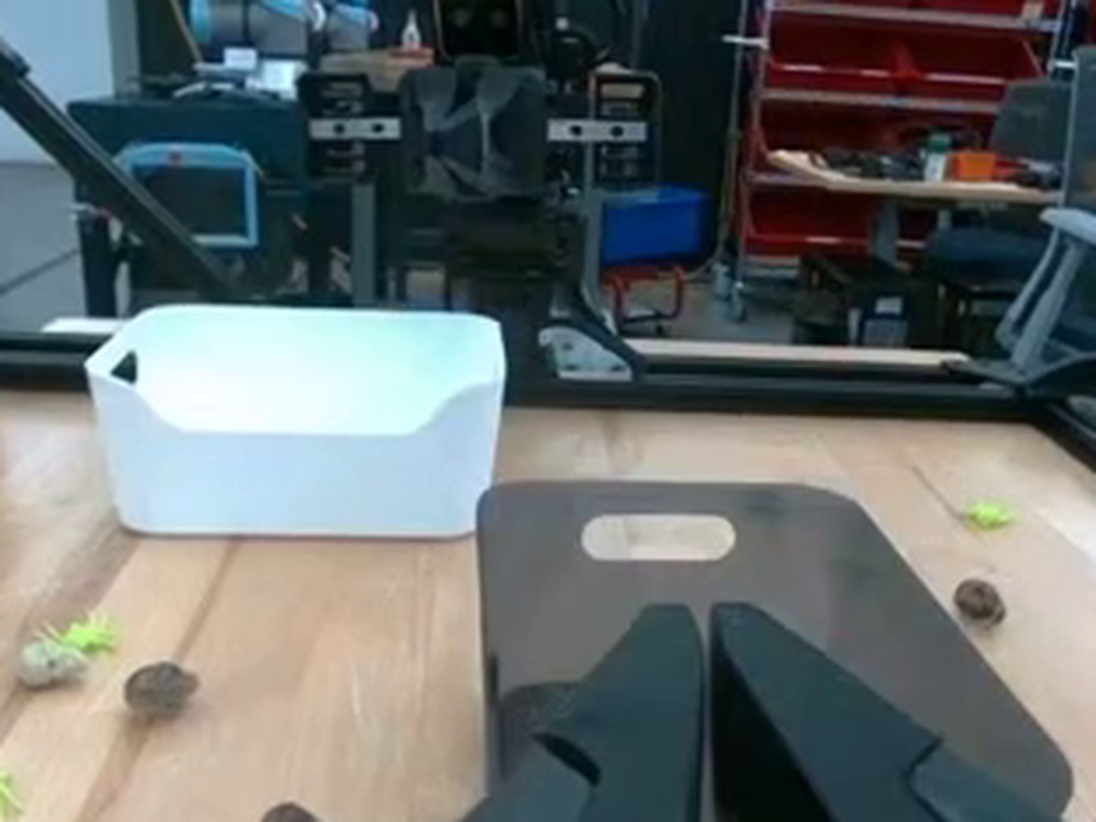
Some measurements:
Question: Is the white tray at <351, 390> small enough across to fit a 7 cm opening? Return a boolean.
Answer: false

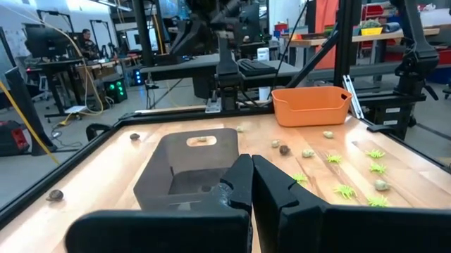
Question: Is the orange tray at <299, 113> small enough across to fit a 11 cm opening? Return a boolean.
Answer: false

